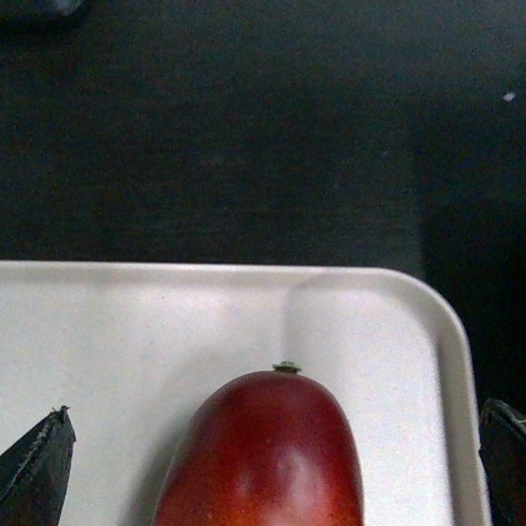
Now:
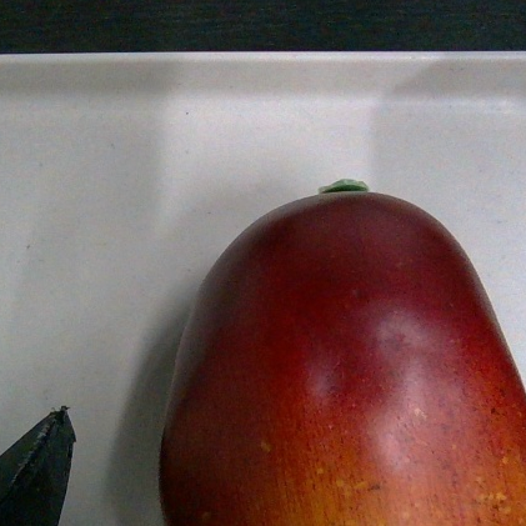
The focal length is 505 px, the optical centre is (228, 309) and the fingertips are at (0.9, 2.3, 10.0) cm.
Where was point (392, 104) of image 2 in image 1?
[296, 295]
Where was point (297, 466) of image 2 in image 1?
out of view
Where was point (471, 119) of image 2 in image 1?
[347, 306]
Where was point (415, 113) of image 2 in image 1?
[311, 301]
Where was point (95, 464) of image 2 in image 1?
[117, 515]
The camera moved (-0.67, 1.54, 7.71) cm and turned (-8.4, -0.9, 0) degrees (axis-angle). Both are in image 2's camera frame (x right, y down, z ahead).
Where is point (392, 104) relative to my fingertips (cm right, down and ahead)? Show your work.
Match in image 1: (296, 295)
Lens distortion: small
Corrected for the turn = (296, 295) rotated by (8.4, 0.9, 0) degrees = (305, 220)
Shift in y = 220 - 104 = 116 px
Pixels from centre = 220 - 309 = -89 px
Depth = (focal length * move down - pixels from centre * move ahead) / shift = (505 * 1.54 - (-89) * 7.71) / 116 = (777.7 - (-686.19)) / 116 = 1463.89 / 116 = 12.6 cm
Right of the camera = (x - centre x) * depth / focal length = (392 - 228) * 12.6 / 505 = 4.1 cm
Down from the camera = (y - centre y) * depth / focal length = (104 - 309) * 12.6 / 505 = -5.1 cm
Offset = (right, down, depth) - fingertips = (4.1, -5.1, 12.6) - (0.9, 2.3, 10.0) = (3.2, -7.4, 2.6) cm
Would the fingertips close on that exact spot? no
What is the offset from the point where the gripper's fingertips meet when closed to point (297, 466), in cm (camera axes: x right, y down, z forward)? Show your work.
Match in image 1: out of view, so can't triangulate
Estimated depth: about 6.6 cm
Right of the camera = (x - centre x) * depth / focal length = (297 - 228) * 6.6 / 505 = 0.9 cm
Down from the camera = (y - centre y) * depth / focal length = (466 - 309) * 6.6 / 505 = 2.1 cm
Offset = (right, down, depth) - fingertips = (0.9, 2.1, 6.6) - (0.9, 2.3, 10.0) = (0.0, -0.2, -3.4) cm
Would the fingertips close on that exact spot? no
